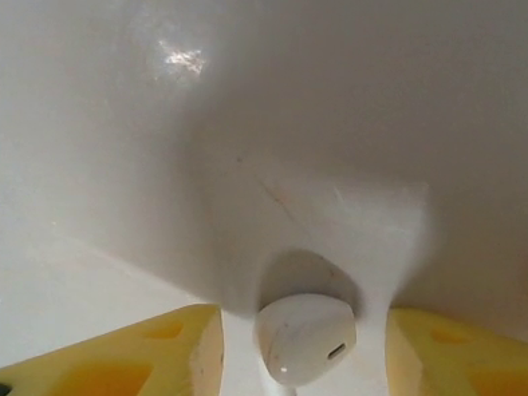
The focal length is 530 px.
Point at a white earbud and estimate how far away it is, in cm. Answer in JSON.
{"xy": [306, 329], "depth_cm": 8.2}
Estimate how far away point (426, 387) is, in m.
0.068
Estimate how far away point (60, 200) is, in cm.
9.0
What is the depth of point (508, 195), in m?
0.072
